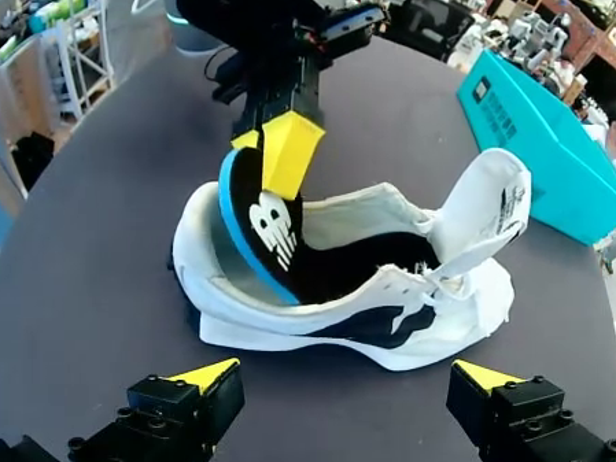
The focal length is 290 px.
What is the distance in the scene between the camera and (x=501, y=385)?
0.06 metres

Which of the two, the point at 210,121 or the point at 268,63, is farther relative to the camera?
the point at 210,121

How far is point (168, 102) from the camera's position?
36.1cm

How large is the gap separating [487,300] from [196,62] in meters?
0.56

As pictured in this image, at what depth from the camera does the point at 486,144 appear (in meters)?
0.42

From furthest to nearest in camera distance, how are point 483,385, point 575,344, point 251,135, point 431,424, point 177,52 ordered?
point 177,52
point 575,344
point 431,424
point 251,135
point 483,385

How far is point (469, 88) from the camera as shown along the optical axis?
1.640 feet

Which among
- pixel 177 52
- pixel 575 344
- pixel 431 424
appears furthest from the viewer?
pixel 177 52

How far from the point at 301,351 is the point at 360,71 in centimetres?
51.5

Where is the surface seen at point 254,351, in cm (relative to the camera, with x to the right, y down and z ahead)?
(-4.4, 9.3, 20.9)

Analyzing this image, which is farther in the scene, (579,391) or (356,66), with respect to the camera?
(356,66)

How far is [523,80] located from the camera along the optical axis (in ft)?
1.56

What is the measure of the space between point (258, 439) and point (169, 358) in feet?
0.30

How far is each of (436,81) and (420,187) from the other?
42.1 cm

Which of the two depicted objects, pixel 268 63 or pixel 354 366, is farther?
pixel 354 366

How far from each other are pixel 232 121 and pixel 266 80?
8.46 inches

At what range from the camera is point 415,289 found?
0.489 ft

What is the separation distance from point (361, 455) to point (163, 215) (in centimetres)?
27.7

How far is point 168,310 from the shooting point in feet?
0.70

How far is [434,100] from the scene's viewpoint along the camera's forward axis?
1.664ft

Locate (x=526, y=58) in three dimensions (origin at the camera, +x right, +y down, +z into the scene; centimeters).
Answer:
(313.2, -279.7, 286.0)

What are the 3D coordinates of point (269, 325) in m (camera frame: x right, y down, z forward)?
(-0.022, 0.052, 0.153)

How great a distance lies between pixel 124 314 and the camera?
0.667ft
